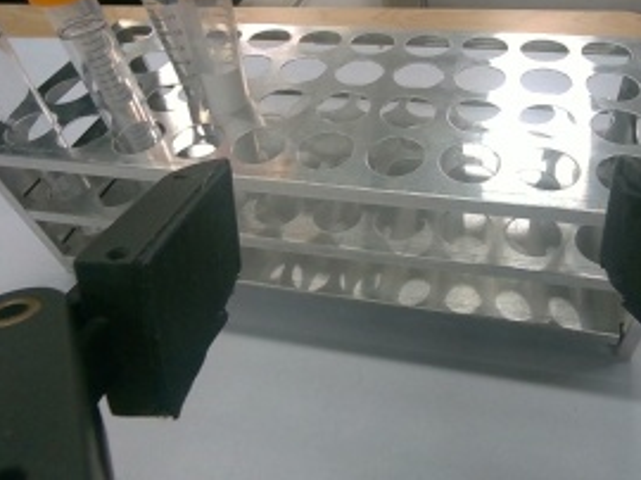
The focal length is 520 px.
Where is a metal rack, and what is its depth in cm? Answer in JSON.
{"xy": [421, 150], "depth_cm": 16.7}
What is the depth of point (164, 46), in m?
0.20
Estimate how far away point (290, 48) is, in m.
0.22
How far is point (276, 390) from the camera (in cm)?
18.9
